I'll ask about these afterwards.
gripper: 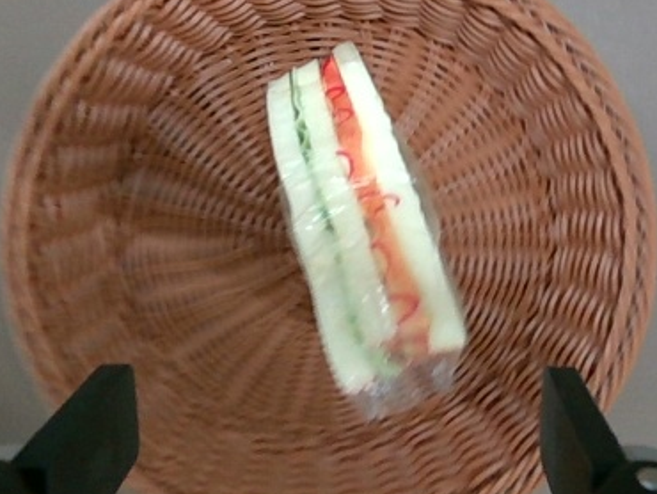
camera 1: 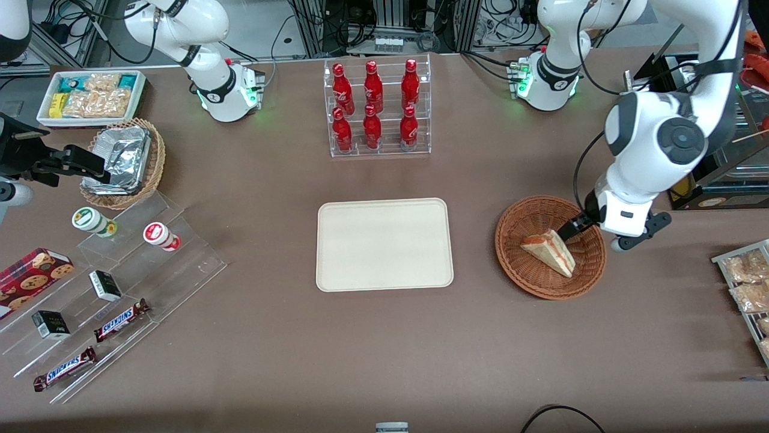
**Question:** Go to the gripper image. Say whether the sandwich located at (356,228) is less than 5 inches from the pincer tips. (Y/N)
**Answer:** Y.

